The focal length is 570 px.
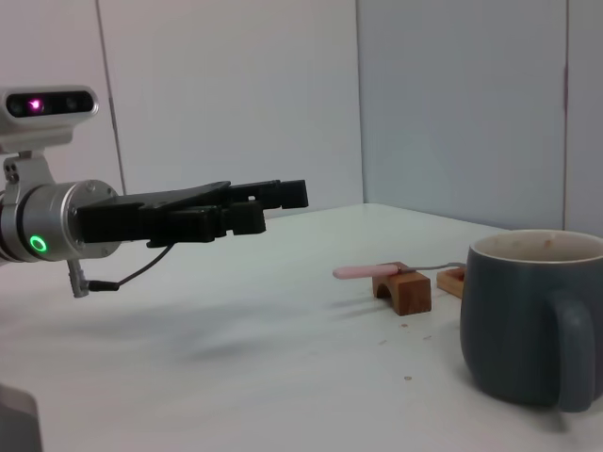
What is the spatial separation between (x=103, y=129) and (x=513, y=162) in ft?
1.85

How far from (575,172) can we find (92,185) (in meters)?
0.53

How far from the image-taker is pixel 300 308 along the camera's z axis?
1.704 feet

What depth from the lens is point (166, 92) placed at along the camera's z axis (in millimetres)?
840

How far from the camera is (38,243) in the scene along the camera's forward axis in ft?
1.29

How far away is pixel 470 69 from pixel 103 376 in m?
0.60

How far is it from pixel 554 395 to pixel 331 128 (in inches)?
27.58

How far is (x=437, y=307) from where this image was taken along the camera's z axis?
0.50 meters

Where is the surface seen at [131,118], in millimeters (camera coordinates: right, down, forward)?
(-254, -157, 827)

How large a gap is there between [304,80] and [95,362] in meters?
0.62

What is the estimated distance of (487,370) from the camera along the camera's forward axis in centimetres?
33.8

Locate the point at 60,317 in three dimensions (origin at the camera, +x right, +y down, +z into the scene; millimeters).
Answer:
(-231, 85, 539)

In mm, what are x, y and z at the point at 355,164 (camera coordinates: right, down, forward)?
(83, -110, 994)

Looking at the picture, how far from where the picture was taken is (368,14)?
0.91m

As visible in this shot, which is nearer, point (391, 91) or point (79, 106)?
point (79, 106)

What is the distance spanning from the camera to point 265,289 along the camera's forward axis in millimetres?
580

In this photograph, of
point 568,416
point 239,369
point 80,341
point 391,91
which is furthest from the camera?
point 391,91

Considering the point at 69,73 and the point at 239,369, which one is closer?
the point at 239,369

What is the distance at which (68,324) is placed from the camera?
0.52 m

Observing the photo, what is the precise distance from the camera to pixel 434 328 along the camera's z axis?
17.88 inches

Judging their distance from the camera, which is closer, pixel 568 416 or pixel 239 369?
pixel 568 416

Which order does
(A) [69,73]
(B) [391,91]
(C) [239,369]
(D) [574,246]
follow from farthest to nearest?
1. (B) [391,91]
2. (A) [69,73]
3. (C) [239,369]
4. (D) [574,246]

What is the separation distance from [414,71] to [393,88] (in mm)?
54
